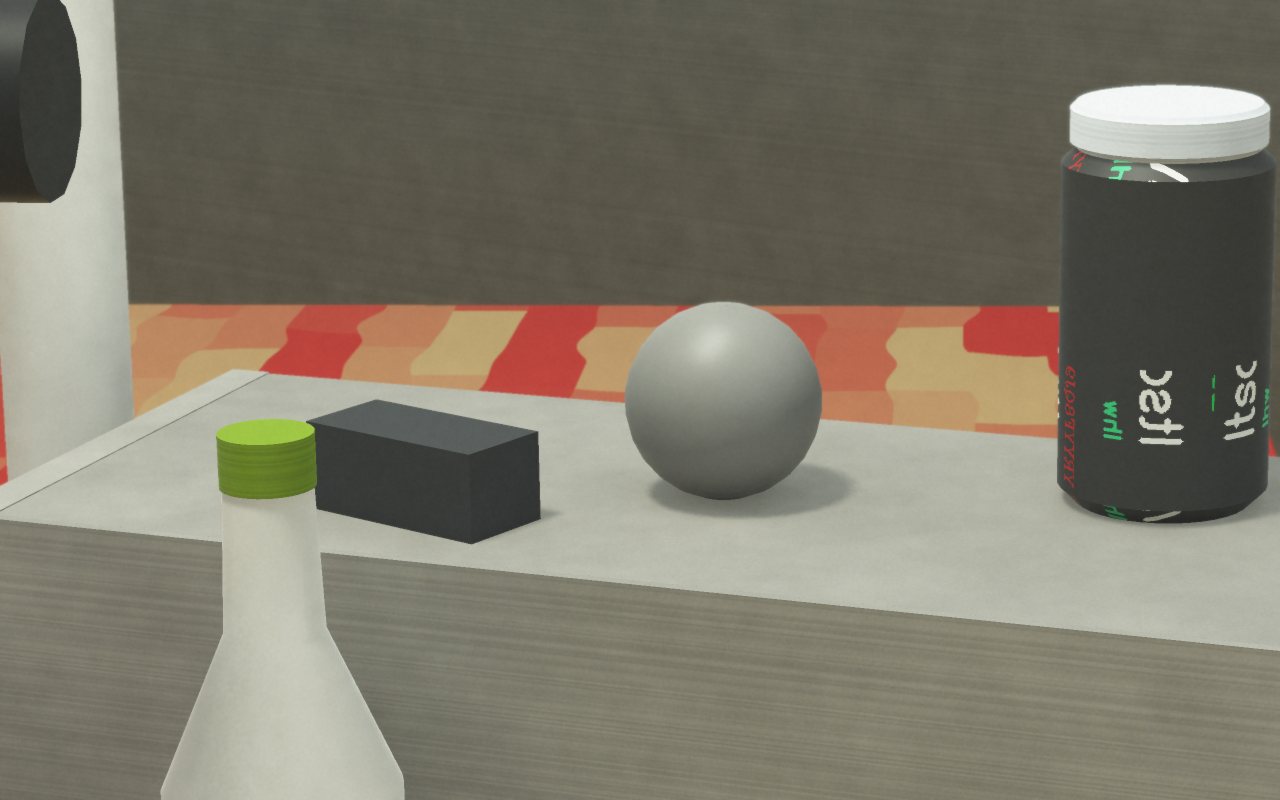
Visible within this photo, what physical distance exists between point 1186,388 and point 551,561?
0.213m

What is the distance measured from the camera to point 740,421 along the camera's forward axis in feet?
3.683

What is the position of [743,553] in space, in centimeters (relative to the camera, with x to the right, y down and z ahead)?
(3.3, 4.9, 109.9)

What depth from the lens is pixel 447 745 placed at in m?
1.110

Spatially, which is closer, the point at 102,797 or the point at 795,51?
the point at 102,797

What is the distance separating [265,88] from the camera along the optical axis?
16.959 feet

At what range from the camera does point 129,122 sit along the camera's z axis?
5.350m

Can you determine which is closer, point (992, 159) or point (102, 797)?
point (102, 797)

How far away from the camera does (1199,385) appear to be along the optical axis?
1.105 metres

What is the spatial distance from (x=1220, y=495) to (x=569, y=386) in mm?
1199

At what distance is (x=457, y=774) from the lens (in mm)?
1111

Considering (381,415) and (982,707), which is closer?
(982,707)

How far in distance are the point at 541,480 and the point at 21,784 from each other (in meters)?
0.207

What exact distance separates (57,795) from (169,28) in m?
4.178

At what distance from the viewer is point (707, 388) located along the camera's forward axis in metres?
1.122

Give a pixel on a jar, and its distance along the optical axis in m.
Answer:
(1166, 303), 1.097 m

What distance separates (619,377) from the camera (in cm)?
231.3

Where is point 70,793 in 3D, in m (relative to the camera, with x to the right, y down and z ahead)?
(-0.195, 0.135, 1.170)
